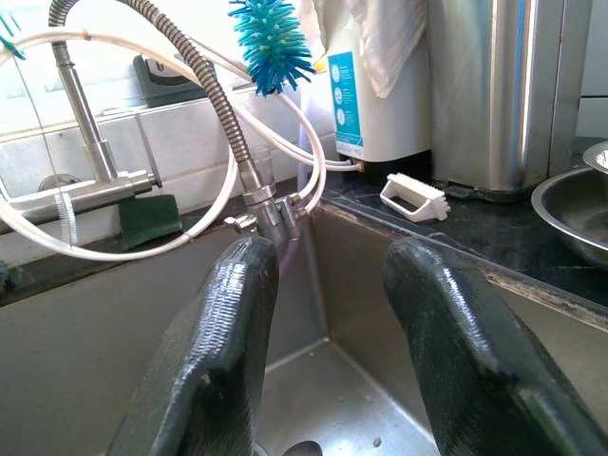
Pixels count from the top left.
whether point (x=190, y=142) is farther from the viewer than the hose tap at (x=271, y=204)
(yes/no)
yes
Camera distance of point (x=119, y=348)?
About 40.9cm from the camera.
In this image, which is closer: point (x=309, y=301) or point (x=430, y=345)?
Point (x=430, y=345), it seems.
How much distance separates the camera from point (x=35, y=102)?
The camera is 36.9cm from point (x=35, y=102).
